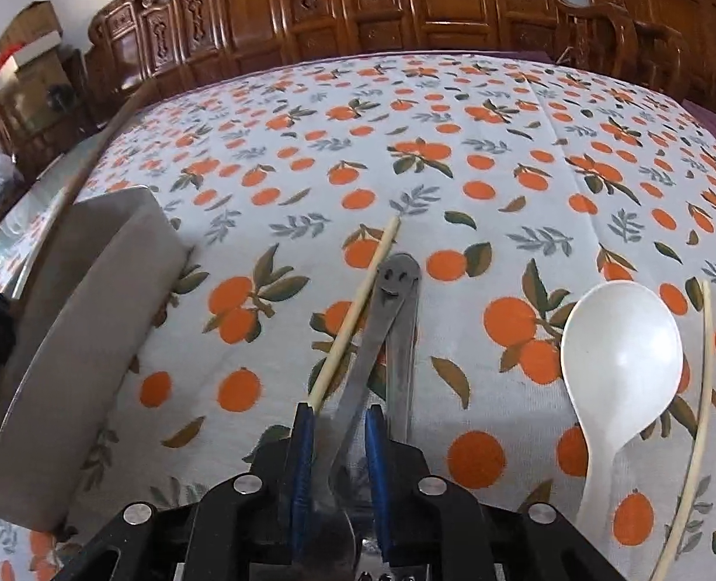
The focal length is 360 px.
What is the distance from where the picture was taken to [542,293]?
6.09 inches

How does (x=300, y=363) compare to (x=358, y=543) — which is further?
(x=300, y=363)

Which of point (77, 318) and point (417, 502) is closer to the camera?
point (417, 502)

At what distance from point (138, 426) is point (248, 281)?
0.318ft

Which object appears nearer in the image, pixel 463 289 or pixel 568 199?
pixel 463 289

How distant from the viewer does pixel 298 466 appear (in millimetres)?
83

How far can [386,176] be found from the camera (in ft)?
0.778

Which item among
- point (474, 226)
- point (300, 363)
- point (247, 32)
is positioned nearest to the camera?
point (300, 363)

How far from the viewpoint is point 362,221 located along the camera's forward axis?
8.17 inches

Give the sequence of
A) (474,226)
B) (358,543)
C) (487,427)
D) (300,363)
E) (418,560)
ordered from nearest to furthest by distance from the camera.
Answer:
(418,560) → (358,543) → (487,427) → (300,363) → (474,226)

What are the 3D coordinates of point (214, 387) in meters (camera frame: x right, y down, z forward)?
(-0.065, 0.043, 0.149)

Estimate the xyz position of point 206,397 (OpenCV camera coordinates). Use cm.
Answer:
(-6.8, 4.7, 14.7)

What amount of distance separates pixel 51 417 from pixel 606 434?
237 mm

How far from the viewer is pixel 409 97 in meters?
0.343

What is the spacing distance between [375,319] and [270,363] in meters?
0.050

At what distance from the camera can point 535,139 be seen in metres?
0.254

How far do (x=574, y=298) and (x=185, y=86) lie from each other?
163.7cm

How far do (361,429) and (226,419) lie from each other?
0.191 ft

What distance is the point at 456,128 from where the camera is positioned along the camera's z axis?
0.278m

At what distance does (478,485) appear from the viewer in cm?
10.6

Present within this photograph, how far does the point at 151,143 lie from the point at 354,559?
0.553 meters

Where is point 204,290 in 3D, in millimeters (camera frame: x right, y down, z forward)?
(-87, -1, 193)

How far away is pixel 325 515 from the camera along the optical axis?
10.1 cm
